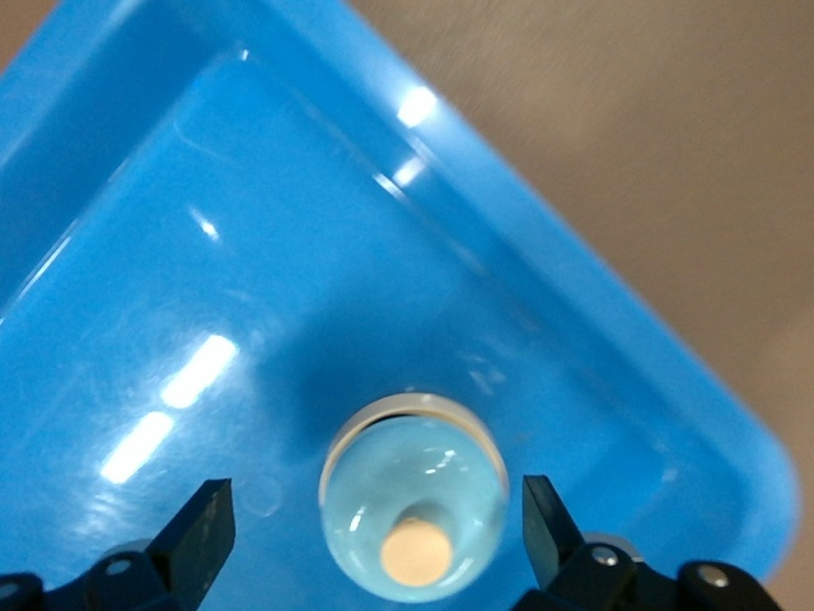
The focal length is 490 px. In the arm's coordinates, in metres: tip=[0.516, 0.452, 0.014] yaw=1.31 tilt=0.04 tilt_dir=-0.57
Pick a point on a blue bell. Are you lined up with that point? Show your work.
Blue bell: at (413, 500)
Spot straight below the gripper: (377, 486)
Gap right in the image ≈ 0.013 m
Gap up in the image ≈ 0.003 m
Image right, in the arm's axes = (cos(yaw), sin(yaw)) = (cos(1.31), sin(1.31)) = (0.258, 0.966)
Image up, in the arm's axes = (-sin(yaw), cos(yaw)) = (-0.966, 0.258)
Move = gap right * image right + gap up * image up = 0.013 * (0.258, 0.966) + 0.003 * (-0.966, 0.258) = (0.000, 0.013) m
New position = tip + move = (0.516, 0.452) + (0.000, 0.013) = (0.516, 0.465) m
Length of the move = sqrt(0.000^2 + 0.013^2) = 0.013 m
Lined up (within 0.02 m)? 0.013 < 0.02, so yes
